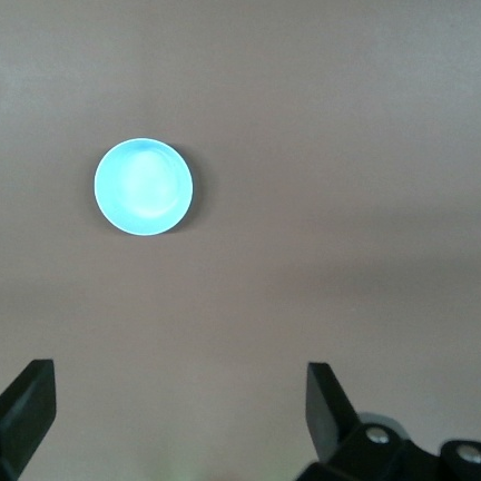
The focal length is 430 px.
required vertical TCP shift to the blue bowl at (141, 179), wrist frame = 60 mm up
lateral correction for the blue bowl = Left
the blue bowl distance along gripper axis = 408 mm
